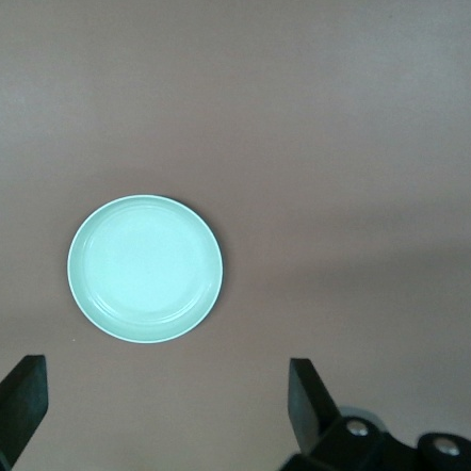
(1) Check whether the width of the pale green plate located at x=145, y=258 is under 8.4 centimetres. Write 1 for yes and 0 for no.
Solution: 0
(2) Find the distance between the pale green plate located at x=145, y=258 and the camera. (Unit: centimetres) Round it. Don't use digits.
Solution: fifty-five centimetres
